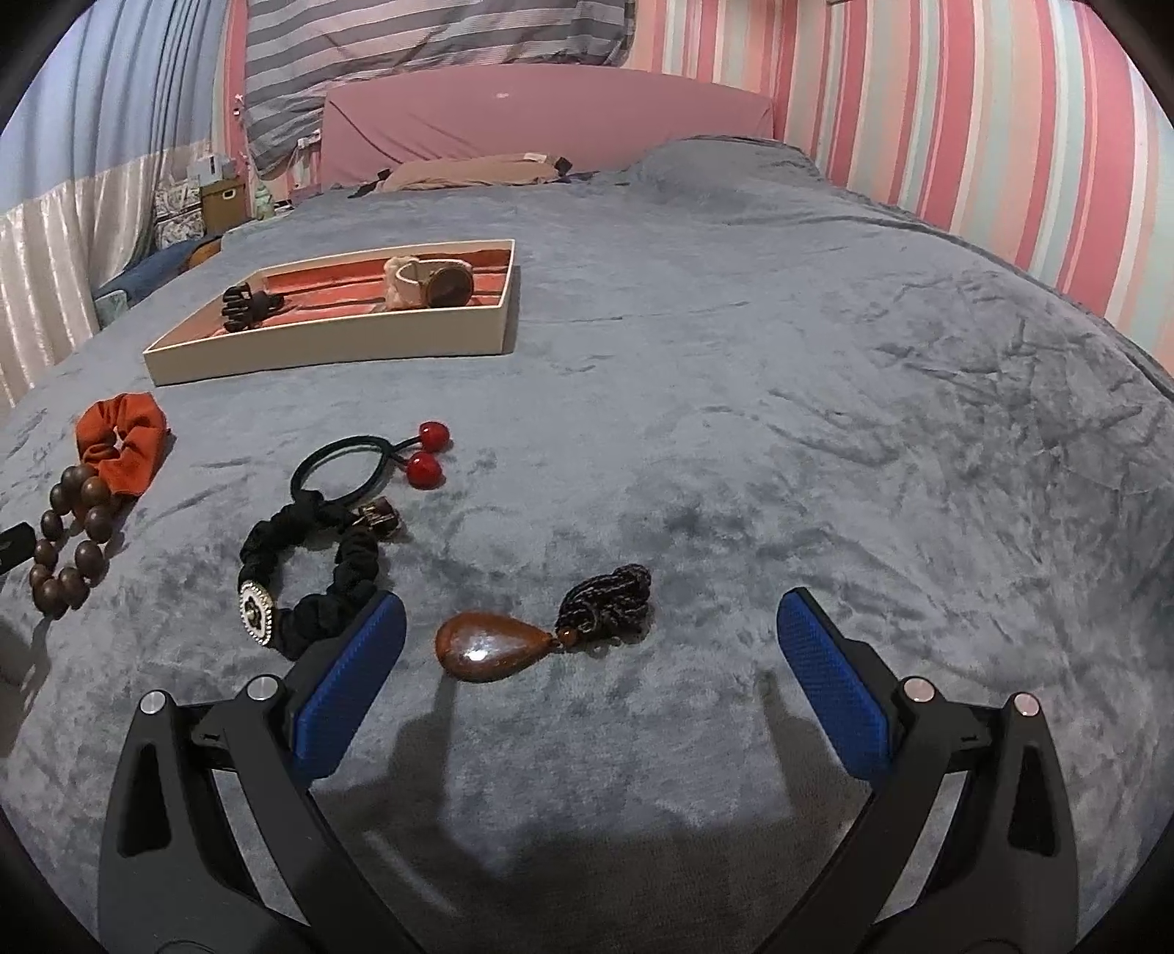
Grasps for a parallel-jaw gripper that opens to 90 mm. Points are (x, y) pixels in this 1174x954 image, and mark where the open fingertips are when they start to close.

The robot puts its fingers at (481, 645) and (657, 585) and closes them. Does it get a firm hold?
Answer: Yes

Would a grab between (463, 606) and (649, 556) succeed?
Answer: No

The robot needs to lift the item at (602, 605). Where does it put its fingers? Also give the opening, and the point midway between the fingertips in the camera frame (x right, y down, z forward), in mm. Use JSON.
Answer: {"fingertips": [[575, 581], [601, 655]], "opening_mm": 31, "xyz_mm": [0, 51, 148]}

